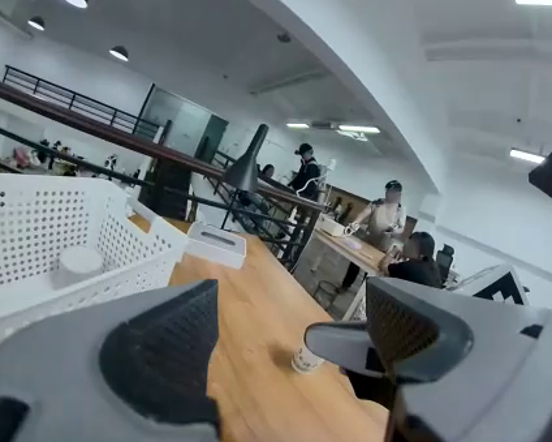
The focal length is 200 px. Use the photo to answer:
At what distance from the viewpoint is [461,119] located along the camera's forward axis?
232.0 centimetres

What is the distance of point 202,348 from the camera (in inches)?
2.92

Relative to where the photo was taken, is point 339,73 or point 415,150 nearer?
point 339,73

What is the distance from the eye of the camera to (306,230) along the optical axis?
180.8cm

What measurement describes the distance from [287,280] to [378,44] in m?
2.16

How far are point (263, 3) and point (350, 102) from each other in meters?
3.69

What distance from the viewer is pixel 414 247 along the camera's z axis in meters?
1.31

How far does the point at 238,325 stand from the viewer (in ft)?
1.51

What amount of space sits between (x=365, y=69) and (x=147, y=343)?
2.01 m

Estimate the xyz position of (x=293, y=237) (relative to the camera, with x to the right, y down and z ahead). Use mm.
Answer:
(172, 171, 1960)

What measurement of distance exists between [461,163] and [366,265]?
12.811 feet

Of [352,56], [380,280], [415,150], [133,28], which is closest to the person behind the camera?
[380,280]

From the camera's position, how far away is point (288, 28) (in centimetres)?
100.2

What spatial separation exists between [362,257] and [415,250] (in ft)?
1.44

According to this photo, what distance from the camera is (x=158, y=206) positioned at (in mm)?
1073

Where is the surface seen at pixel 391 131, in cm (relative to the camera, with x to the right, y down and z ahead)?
(140.1, -105.3, 197.8)

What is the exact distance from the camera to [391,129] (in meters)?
1.94

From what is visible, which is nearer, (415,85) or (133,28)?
(415,85)

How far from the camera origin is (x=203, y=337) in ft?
0.25

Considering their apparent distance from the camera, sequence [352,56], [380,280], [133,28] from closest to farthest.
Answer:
[380,280]
[352,56]
[133,28]

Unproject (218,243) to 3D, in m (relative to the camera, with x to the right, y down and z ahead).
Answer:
(-0.199, 0.079, 0.677)

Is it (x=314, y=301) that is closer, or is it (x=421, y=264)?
(x=314, y=301)

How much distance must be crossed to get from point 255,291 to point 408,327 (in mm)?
605
